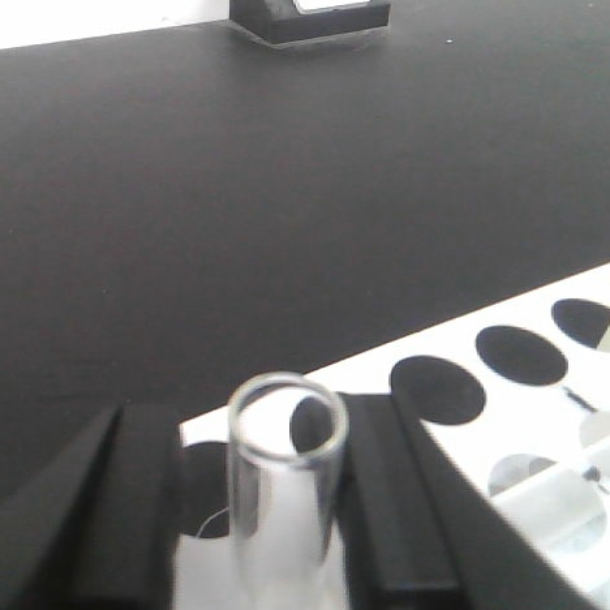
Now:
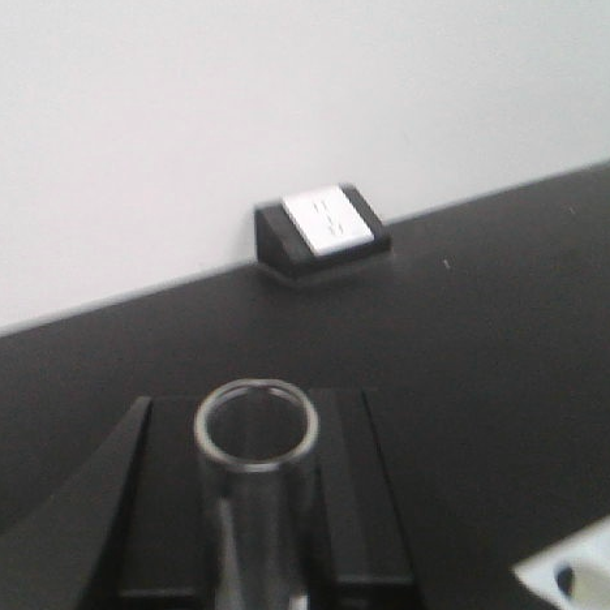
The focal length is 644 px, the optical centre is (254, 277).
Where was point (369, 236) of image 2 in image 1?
[365, 0]
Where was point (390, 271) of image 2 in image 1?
[384, 44]
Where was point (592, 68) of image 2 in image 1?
out of view
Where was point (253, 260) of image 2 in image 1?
[225, 19]
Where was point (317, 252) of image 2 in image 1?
[303, 9]
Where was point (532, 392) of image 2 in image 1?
[538, 170]
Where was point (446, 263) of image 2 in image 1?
[448, 41]
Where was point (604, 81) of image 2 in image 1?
out of view
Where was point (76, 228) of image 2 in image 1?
out of view
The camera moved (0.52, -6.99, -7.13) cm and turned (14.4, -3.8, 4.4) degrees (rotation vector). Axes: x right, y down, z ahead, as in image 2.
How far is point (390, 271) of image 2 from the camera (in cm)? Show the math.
Same point in image 1: (384, 44)
Lens distortion: small
Corrected for the turn = (384, 44) rotated by (-14.4, 3.8, -4.4) degrees = (409, 203)
Disparity in y = 203 - 271 = -68 px
Pixels from centre = 203 - 277 = -74 px
Depth = (focal length * move down - pixels from centre * move ahead) / disparity = (644 * (-6.99) - (-74) * (-7.13)) / (-68) = (-4501.56 - 527.62) / (-68) = -5029.18 / (-68) = 74.0 cm
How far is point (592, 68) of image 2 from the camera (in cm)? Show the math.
Same point in image 1: out of view, so can't triangulate
Estimated depth ~ 100.1 cm
